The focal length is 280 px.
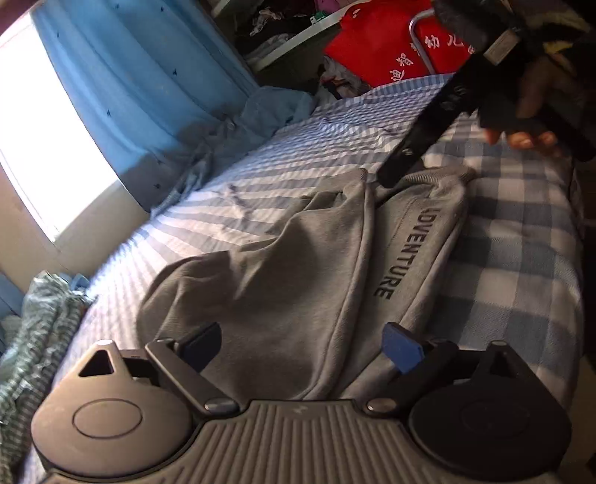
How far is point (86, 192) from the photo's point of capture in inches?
41.01

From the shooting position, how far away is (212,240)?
1.503ft

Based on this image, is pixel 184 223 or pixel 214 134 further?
pixel 214 134

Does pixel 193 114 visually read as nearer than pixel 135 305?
No

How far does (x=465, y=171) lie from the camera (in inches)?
8.87

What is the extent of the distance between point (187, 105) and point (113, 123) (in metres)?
0.42

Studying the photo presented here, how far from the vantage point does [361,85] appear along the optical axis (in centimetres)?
100.9

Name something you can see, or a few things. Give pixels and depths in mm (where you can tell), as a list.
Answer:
- red bag (376,48): 621 mm
- grey sweatpants (282,268)

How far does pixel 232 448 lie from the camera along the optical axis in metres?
0.05

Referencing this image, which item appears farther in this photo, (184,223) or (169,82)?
(169,82)

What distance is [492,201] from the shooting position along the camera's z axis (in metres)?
0.20

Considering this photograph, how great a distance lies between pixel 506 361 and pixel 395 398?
0.05 metres

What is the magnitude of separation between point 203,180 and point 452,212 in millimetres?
1013

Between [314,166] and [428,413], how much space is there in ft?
1.59

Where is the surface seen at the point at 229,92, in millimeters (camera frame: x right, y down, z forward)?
(-407, -938, 1322)

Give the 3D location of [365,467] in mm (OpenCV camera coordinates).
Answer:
(12, 40, 40)

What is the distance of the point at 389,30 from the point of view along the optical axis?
545mm

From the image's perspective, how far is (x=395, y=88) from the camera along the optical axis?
2.235ft
